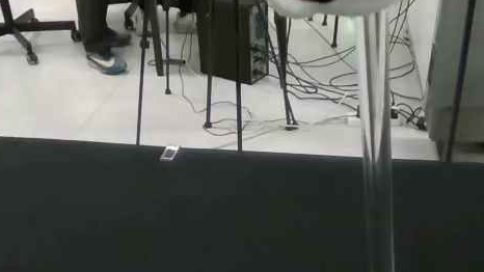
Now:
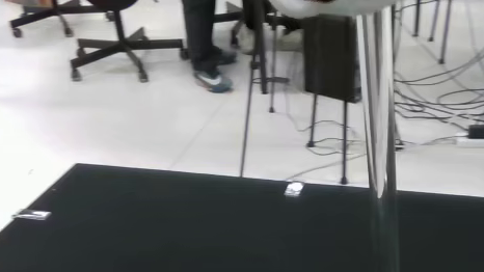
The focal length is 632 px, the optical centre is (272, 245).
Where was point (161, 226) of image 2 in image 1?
[33, 191]
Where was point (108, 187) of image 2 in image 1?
out of view
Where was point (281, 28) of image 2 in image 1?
[176, 10]
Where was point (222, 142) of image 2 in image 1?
[118, 124]
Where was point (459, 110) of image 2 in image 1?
[350, 91]
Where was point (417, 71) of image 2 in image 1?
[310, 53]
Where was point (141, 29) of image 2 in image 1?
[30, 11]
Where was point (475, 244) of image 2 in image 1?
[334, 197]
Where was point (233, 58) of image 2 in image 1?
[127, 40]
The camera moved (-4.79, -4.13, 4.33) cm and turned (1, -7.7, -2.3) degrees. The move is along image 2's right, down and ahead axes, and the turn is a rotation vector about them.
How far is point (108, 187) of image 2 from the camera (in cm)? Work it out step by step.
Match in image 1: out of view, so can't triangulate
Estimated depth ~ 89.3 cm
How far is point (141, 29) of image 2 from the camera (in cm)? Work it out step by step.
Match in image 1: (30, 11)
Lens distortion: small
Without the rotation = (30, 11) rotated by (-1, 7.7, 2.3) degrees = (133, 25)
Parallax in x = 133 - 141 = -8 px, too small to triangulate
Estimated depth ~ 354.6 cm
